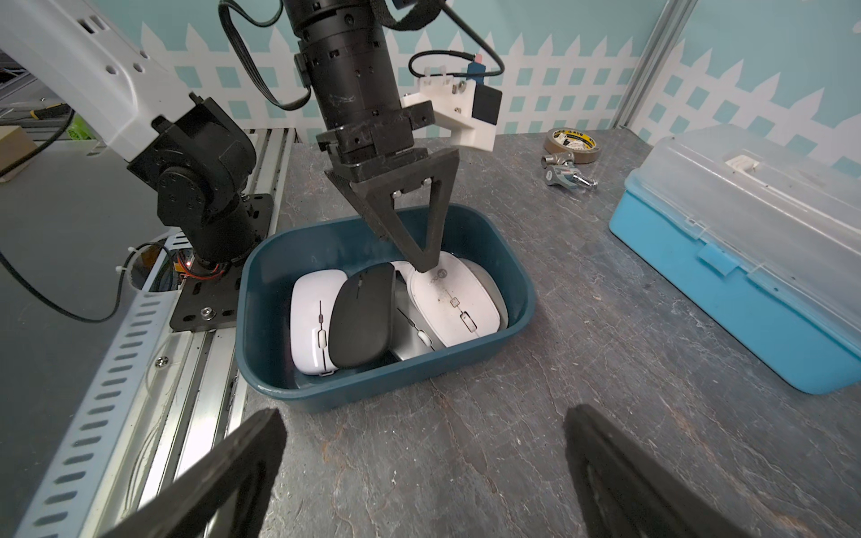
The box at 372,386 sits 5.6 inches from the gripper's fingertips.
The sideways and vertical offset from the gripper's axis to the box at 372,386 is 1.6 inches left and 3.6 inches down.
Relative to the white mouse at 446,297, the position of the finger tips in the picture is lower.
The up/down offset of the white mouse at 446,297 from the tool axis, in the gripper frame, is 2.2 inches down.
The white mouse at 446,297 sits 6.6 inches from the gripper's fingertips.
